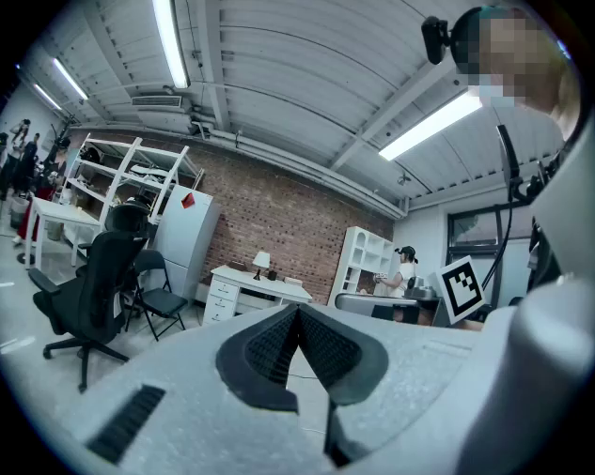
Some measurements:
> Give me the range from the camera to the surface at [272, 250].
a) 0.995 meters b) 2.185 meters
b)
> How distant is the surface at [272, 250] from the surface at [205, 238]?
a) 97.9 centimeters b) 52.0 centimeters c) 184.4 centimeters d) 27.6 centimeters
a)
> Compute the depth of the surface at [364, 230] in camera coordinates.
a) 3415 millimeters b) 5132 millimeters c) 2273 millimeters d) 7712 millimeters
c)
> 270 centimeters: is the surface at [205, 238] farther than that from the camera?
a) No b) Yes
a)
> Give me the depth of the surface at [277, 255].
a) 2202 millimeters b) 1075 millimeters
a)
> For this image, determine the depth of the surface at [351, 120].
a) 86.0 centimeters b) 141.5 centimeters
b)
